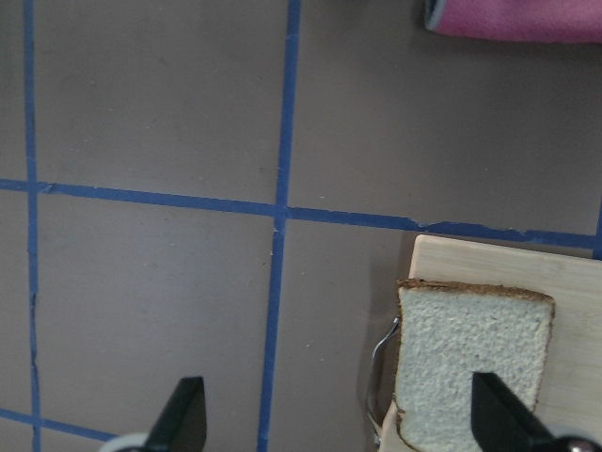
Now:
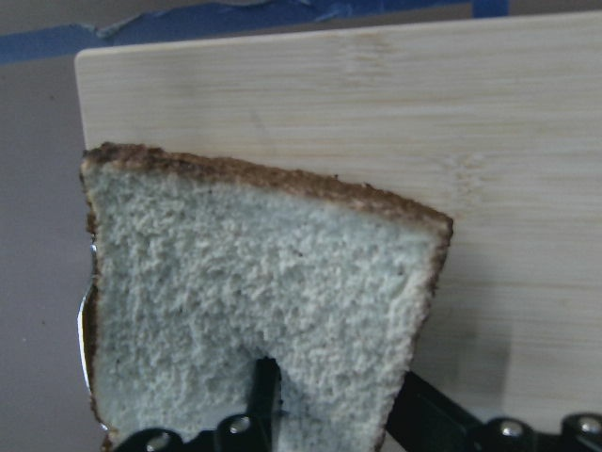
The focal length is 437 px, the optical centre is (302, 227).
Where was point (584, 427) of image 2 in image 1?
on the gripper
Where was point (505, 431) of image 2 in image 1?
on the gripper
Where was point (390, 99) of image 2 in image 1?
[560, 286]
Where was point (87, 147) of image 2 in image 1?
[409, 277]
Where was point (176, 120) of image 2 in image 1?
[459, 275]
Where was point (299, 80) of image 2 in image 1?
[522, 271]
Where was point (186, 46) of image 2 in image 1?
[473, 247]
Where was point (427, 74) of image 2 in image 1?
[577, 280]
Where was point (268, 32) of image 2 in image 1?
[505, 243]
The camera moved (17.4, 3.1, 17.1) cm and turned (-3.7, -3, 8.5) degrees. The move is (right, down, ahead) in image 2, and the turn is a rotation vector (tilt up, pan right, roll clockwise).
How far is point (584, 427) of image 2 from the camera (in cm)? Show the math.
In image 1: it moves with the camera, so can't triangulate
Depth ≈ 10.8 cm
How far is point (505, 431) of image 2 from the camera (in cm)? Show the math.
In image 1: it moves with the camera, so can't triangulate
Depth ≈ 10.4 cm
